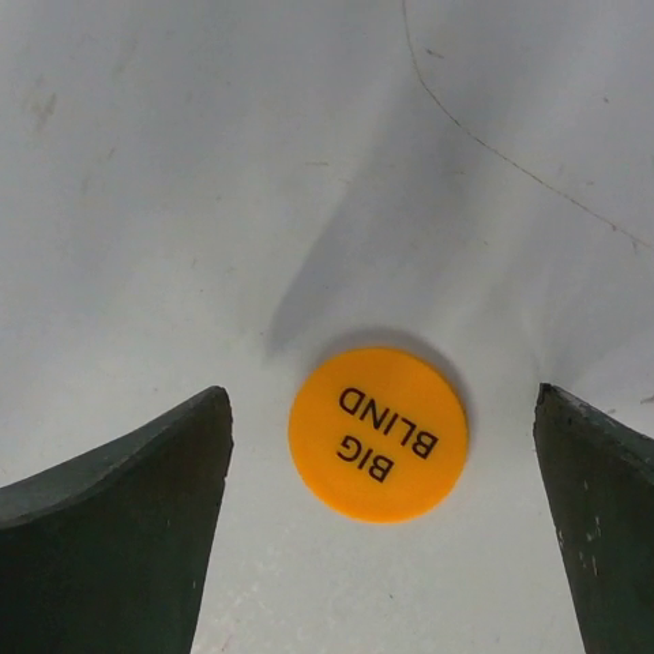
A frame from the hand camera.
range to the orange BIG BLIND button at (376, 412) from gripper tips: 0.9 centimeters
